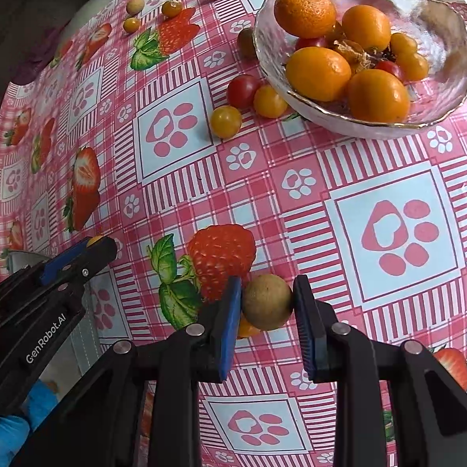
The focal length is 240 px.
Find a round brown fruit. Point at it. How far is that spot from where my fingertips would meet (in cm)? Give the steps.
Where the fingertips would meet: pixel (268, 289), depth ~ 12.9 cm
Round brown fruit: pixel (267, 301), depth ~ 11.0 cm
Ahead = object depth - fingertip depth = 11.0 - 12.9 = -1.9 cm
Right of the fingertips ~ -0.1 cm
Down from the fingertips ~ 0.1 cm
Straight-line distance = sqrt(ahead**2 + right**2 + down**2) = sqrt((-1.9)**2 + (-0.1)**2 + 0.1**2) = 1.9 cm
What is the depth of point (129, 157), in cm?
18.1
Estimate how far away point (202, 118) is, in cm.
16.3
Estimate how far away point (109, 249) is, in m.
0.15
